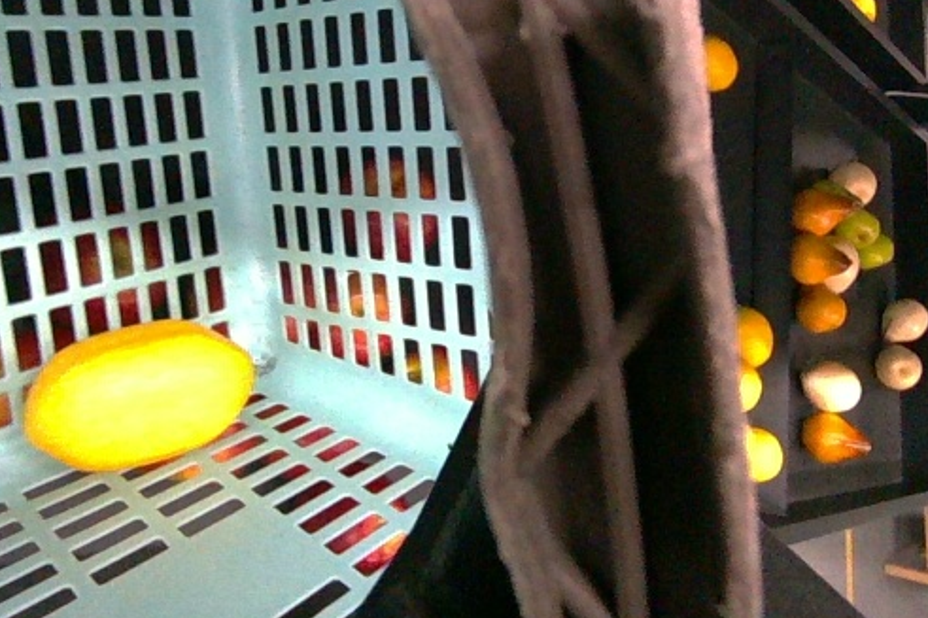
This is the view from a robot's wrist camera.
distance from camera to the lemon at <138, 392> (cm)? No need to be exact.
~28 cm

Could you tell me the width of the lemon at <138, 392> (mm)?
~53 mm

